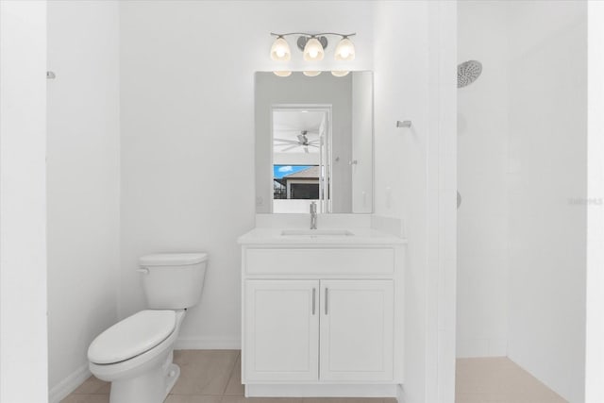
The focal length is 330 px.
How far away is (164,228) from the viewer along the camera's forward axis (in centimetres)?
234

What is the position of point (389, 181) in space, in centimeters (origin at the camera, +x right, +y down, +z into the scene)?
(52, -12, 197)

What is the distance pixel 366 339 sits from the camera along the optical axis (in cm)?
170

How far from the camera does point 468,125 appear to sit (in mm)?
1265

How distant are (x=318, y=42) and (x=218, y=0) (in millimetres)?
771

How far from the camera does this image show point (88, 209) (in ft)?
6.64

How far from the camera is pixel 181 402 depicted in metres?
1.73

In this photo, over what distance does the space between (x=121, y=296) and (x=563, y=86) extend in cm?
266

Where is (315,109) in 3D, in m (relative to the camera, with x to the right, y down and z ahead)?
(0.10, -0.65, 2.35)

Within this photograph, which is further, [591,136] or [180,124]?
[180,124]

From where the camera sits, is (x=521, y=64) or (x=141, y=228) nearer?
(x=521, y=64)

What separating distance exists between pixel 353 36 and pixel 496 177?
165 centimetres

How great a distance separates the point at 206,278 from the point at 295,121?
129 cm

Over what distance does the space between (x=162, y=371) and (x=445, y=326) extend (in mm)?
1468

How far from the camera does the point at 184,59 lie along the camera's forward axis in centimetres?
233

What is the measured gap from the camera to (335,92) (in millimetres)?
2344

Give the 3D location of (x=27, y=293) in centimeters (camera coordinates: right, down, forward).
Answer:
(-51, 17, 62)

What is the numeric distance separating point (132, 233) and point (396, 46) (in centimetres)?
210

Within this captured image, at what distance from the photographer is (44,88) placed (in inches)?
25.8

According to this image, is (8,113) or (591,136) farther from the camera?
(591,136)

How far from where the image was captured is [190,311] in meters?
2.34

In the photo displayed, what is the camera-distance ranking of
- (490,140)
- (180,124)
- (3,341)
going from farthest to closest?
1. (180,124)
2. (490,140)
3. (3,341)

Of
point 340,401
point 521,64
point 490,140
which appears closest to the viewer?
point 521,64
